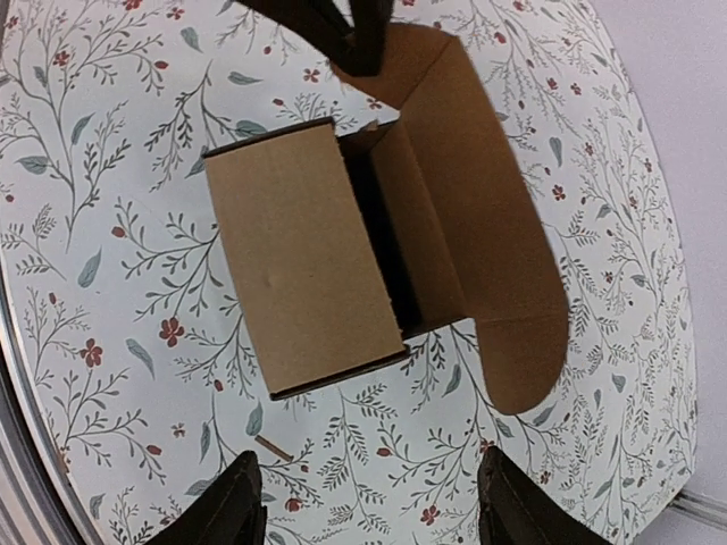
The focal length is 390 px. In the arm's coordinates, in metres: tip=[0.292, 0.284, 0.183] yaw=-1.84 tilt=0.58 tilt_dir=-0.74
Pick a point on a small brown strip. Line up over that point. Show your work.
Small brown strip: pixel (261, 439)
Where the gripper would land: (295, 368)
Offset right in the image ≈ -0.026 m
Offset up in the image ≈ -0.052 m
Image right, in the arm's axes = (cos(yaw), sin(yaw)) = (cos(-1.84), sin(-1.84)) = (-0.266, -0.964)
Image up, in the arm's axes = (-sin(yaw), cos(yaw)) = (0.964, -0.266)
Move = offset right * image right + offset up * image up = -0.026 * (-0.266, -0.964) + (-0.052) * (0.964, -0.266) = (-0.043, 0.039) m
Goal = tip + move = (0.292, 0.284) + (-0.043, 0.039) = (0.249, 0.323) m
Distance to move = sqrt((-0.043)^2 + 0.039^2) = 0.058 m
Lined up before the move (within 0.02 m)? 0.058 >= 0.02, so no
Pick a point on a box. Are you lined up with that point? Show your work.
Box: pixel (437, 260)
Where the gripper would land: (295, 368)
Offset right in the image ≈ 0.055 m
Offset up in the image ≈ 0.063 m
Image right, in the arm's axes = (cos(yaw), sin(yaw)) = (cos(-1.84), sin(-1.84)) = (-0.266, -0.964)
Image up, in the arm's axes = (-sin(yaw), cos(yaw)) = (0.964, -0.266)
Move = offset right * image right + offset up * image up = 0.055 * (-0.266, -0.964) + 0.063 * (0.964, -0.266) = (0.046, -0.070) m
Goal = tip + move = (0.292, 0.284) + (0.046, -0.070) = (0.338, 0.214) m
Distance to move = sqrt(0.046^2 + (-0.070)^2) = 0.084 m
Lined up (within 0.02 m)? 0.084 >= 0.02, so no
